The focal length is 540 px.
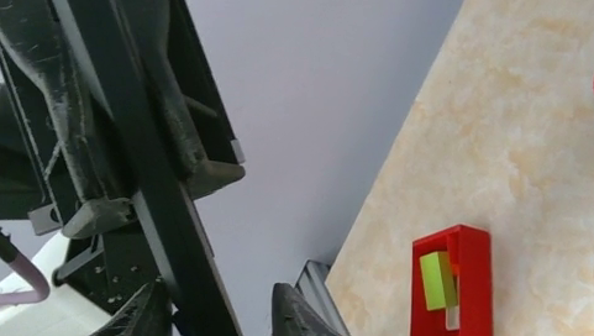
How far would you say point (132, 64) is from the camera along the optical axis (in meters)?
0.11

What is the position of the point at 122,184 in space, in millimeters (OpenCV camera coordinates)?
(-38, 4, 113)

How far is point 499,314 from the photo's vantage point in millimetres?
443

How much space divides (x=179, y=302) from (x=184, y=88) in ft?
0.28

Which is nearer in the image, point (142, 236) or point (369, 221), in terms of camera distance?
point (142, 236)

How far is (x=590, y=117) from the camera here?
425 mm

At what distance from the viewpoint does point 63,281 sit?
0.29 metres

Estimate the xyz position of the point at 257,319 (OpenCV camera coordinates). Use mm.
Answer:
(-61, 232, 803)

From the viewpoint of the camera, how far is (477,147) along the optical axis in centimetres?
53.0

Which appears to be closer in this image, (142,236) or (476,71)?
(142,236)

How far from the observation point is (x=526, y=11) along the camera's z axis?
527mm

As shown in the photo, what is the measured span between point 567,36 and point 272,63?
31.2 cm

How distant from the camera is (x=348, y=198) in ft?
2.48

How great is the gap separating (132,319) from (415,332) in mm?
417

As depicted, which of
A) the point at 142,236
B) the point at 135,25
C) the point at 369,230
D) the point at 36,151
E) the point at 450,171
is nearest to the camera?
the point at 135,25

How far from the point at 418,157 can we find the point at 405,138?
3.9 centimetres

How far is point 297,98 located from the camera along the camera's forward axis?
0.68 metres

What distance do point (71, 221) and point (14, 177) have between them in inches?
4.90

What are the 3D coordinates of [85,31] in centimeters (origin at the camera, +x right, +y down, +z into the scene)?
(-4.4, -2.8, 10.9)

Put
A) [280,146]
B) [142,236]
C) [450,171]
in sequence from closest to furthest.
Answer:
1. [142,236]
2. [450,171]
3. [280,146]

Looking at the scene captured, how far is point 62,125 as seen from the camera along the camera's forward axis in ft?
0.37

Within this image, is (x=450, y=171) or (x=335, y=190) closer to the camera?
(x=450, y=171)
